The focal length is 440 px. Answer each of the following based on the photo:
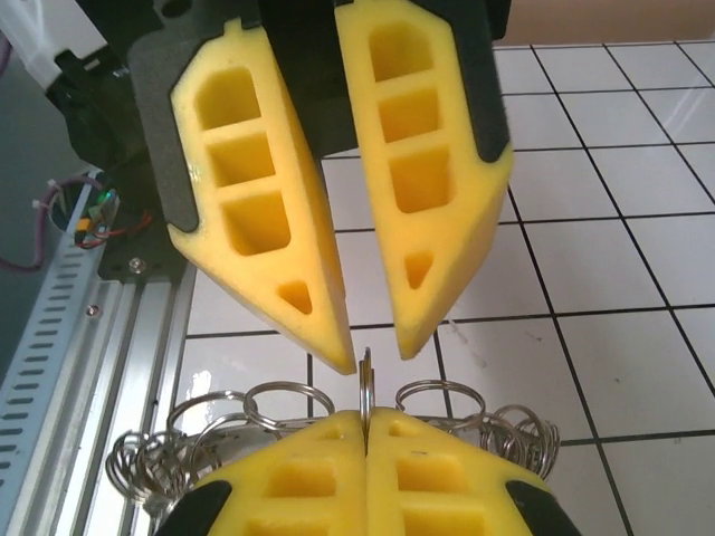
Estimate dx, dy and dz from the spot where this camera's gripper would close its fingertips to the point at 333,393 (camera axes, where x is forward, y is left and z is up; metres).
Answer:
(0.231, 0.019, -0.054)

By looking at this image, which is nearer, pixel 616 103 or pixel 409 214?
pixel 409 214

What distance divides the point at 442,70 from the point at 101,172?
47.4cm

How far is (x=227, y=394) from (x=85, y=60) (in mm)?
249

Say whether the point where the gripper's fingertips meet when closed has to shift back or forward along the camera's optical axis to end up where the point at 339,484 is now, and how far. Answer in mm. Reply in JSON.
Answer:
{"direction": "back", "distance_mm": 29}

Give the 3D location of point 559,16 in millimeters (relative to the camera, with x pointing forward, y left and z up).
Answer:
(605, -280, 355)

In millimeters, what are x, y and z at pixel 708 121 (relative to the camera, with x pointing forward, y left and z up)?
(503, -405, 174)

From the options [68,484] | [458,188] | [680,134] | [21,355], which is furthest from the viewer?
[680,134]

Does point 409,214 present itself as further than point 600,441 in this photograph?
No

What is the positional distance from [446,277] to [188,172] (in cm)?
5.0

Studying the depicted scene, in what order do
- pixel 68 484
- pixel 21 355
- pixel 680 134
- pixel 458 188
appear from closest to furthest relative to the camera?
pixel 458 188
pixel 68 484
pixel 21 355
pixel 680 134

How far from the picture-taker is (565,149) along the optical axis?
476 millimetres

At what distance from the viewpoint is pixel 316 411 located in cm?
31.7

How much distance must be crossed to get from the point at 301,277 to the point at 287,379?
268 millimetres

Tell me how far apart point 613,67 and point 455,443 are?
65.3cm

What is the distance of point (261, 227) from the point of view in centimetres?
8.6

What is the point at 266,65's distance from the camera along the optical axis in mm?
80

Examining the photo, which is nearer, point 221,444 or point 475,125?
point 475,125

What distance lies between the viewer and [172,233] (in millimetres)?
80

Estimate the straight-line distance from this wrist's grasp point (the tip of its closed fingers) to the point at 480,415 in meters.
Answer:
0.235

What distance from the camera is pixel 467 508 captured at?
0.057 metres

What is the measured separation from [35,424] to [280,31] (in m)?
0.339

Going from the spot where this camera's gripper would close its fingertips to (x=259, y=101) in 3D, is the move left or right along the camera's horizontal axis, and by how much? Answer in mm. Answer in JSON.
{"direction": "left", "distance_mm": 20}

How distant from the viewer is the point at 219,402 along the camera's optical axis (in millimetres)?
321

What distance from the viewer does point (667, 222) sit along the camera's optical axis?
41.8 centimetres

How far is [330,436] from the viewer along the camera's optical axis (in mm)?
79

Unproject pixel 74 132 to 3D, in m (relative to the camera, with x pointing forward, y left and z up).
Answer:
(0.321, 0.208, 0.103)
